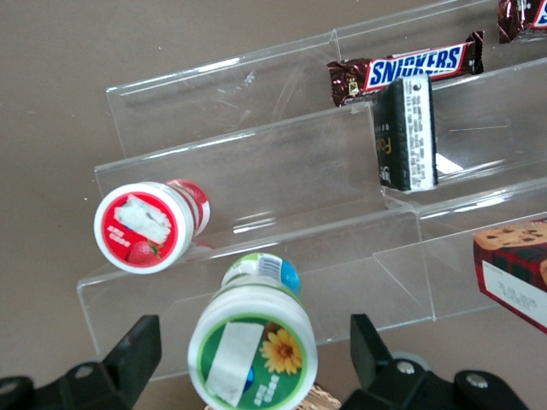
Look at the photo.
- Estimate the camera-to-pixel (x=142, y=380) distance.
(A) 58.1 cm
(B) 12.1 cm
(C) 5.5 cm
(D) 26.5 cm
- B
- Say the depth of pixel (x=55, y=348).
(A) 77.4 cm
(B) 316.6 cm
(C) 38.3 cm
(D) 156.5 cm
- C
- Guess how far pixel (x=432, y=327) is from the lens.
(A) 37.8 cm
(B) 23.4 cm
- A
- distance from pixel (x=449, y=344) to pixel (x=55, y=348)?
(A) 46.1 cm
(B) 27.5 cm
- A
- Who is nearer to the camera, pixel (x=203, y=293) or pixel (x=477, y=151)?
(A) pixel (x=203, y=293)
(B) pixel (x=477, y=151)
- A
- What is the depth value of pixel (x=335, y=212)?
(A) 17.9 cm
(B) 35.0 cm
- B
